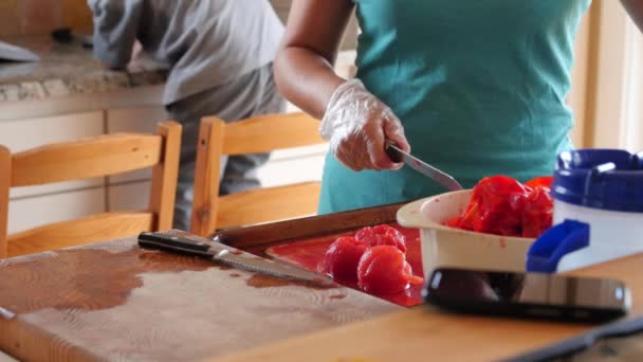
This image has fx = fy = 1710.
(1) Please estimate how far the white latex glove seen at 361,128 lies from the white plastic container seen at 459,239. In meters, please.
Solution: About 0.499 meters, straight-line.
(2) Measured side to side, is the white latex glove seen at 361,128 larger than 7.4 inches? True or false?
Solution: False.
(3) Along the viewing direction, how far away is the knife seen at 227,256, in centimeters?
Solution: 170.6 centimeters from the camera.
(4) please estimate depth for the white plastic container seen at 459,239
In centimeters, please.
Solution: 149.3 centimeters or so.
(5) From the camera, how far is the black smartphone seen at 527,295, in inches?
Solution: Depth: 47.2 inches.
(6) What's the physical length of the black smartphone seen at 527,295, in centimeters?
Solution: That's around 14.4 centimeters.
